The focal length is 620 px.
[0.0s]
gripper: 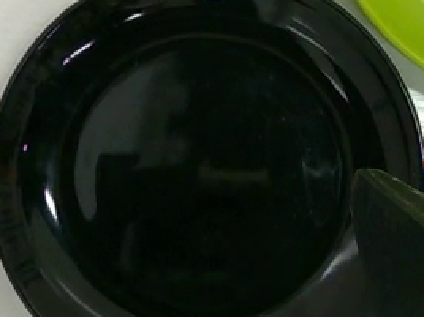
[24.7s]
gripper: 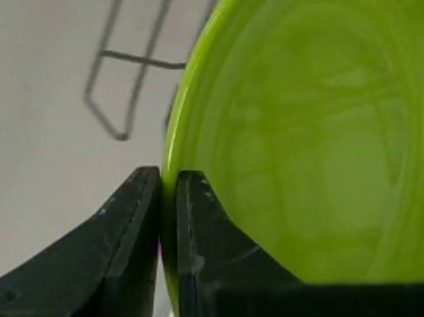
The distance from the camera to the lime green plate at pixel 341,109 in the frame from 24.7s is 194 mm.
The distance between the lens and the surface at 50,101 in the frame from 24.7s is 562 mm.
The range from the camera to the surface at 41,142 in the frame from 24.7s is 580 mm.
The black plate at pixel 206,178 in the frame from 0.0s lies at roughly 220 mm from the camera.
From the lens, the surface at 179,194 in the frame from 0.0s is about 220 mm away.
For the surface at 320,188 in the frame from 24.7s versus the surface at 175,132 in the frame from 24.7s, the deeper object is the surface at 320,188 in the frame from 24.7s.
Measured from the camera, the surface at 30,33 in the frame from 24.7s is 520 mm away.
